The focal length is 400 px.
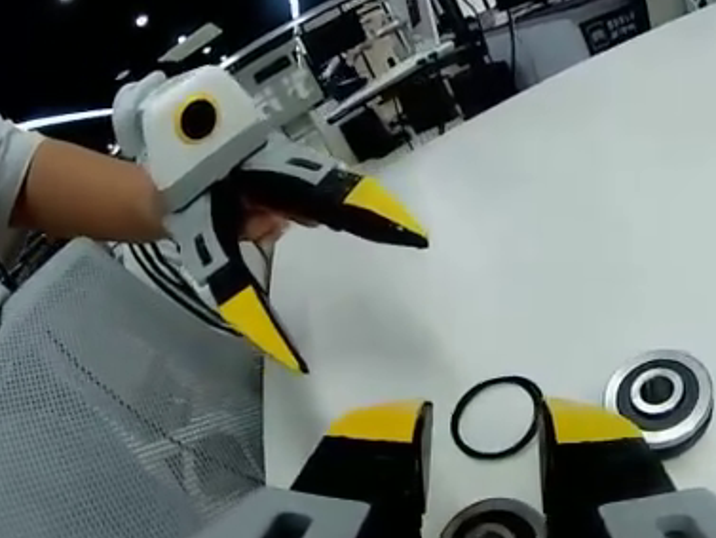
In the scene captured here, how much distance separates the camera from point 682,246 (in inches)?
6.59

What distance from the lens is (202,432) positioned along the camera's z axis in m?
0.243

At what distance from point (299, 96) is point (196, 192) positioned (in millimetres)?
4533

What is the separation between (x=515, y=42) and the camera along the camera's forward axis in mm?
1914

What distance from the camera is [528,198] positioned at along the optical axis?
303 millimetres

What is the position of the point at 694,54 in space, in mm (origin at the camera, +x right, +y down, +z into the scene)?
(447, -292, 348)

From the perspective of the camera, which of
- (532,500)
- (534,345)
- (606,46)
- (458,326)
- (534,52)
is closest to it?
(532,500)

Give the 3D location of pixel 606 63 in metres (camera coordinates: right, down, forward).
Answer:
(0.380, -0.323, 0.485)

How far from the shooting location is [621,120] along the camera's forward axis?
0.318m

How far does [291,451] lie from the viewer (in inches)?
8.98

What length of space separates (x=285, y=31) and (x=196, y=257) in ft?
17.495

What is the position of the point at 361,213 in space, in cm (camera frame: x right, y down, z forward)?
(0.2, -2.8, 20.3)

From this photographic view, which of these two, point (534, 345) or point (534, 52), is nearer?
point (534, 345)

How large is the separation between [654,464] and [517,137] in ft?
1.402

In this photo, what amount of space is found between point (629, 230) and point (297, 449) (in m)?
0.244

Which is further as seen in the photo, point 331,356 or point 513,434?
point 331,356

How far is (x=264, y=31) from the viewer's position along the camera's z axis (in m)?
4.730

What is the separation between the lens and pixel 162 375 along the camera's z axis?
0.260 metres

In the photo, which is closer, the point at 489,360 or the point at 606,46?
the point at 489,360

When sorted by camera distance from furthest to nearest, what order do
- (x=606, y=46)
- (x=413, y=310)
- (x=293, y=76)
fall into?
(x=293, y=76) > (x=606, y=46) > (x=413, y=310)

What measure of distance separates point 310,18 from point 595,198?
17.445 ft

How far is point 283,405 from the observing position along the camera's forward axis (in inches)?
10.57

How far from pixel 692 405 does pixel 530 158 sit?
314 mm
